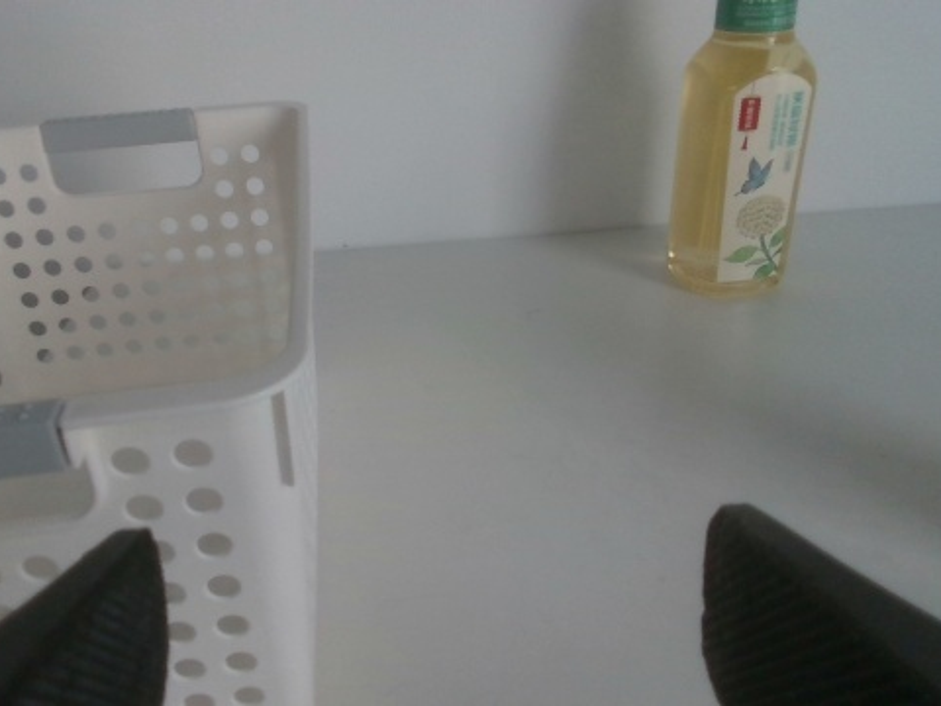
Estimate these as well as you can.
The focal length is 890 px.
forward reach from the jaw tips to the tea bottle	384 millimetres
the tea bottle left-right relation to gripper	right
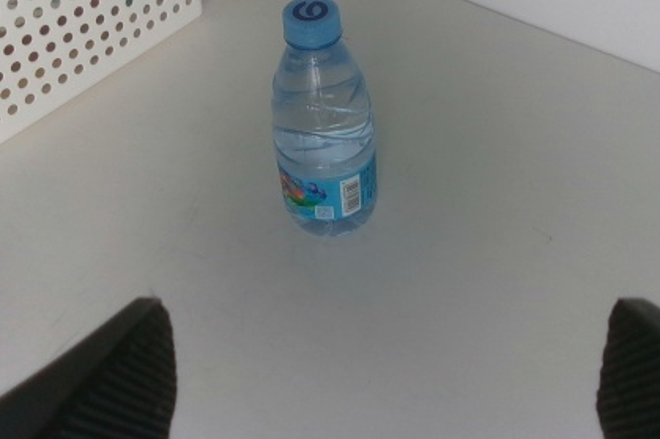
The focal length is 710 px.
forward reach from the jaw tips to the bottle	293 millimetres
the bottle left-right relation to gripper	left
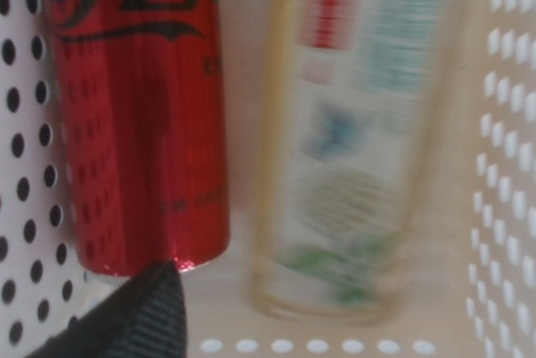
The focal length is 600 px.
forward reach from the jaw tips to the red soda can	88 millimetres
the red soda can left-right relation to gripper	left
